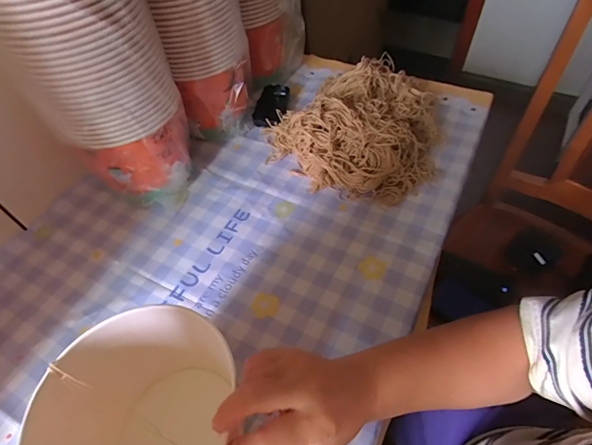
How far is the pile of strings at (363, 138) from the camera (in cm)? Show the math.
Edges: (265, 131), (440, 131)
Physical size ≈ 30.0 cm
Size in pixels = 440 − 265 = 175 px
Focal length ≈ 370 px
Distance from the camera = focal length × physical size ÷ size in pixels = 370 × 30.0 ÷ 175 = 63.4 cm
